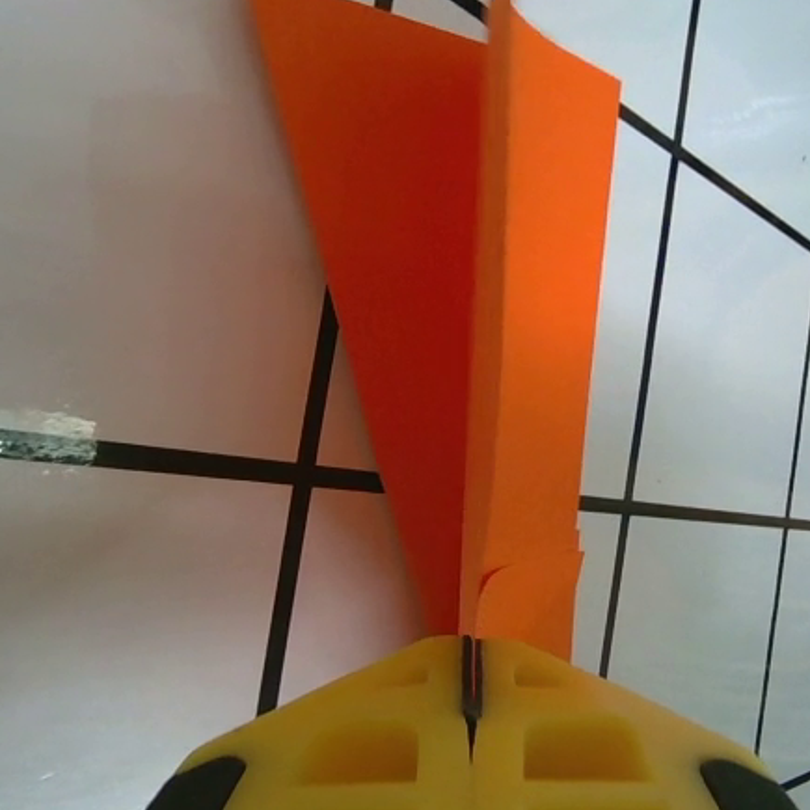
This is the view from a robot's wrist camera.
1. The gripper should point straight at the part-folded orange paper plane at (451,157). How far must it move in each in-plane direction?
0.004 m left and 0.052 m up
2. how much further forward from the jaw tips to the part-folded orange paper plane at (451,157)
approximately 0.082 m
